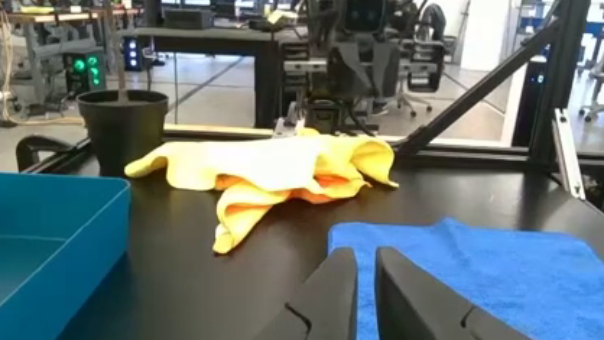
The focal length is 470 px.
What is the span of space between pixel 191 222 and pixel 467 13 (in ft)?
15.889

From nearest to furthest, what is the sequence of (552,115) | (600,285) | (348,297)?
(348,297)
(600,285)
(552,115)

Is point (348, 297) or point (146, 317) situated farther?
point (146, 317)

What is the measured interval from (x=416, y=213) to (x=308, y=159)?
15.2 centimetres

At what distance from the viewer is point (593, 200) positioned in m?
0.774

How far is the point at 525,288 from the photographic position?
0.416 meters

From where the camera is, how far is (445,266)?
0.449 m

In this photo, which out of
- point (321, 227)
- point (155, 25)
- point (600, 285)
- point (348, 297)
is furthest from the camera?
point (155, 25)

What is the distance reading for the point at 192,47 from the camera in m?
1.427

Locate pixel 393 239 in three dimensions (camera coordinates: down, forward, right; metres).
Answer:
(0.076, 0.504, 0.100)

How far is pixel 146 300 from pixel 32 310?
0.336 feet

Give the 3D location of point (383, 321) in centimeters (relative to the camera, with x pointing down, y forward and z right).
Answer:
(3.1, 9.2, 1.6)

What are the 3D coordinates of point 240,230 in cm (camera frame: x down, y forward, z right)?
(6.5, 49.8, -6.5)

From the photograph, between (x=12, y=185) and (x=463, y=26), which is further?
(x=463, y=26)

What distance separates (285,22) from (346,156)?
0.885 metres

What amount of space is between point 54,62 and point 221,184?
14.968 ft

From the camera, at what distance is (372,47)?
0.527 meters

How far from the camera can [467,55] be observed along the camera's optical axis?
15.865 feet

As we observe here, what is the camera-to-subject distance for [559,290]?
1.360 ft

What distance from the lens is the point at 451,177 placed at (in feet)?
2.315

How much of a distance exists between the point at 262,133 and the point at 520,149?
17.55 inches

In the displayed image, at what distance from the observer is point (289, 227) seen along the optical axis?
53.0 centimetres

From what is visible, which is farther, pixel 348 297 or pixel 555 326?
pixel 555 326
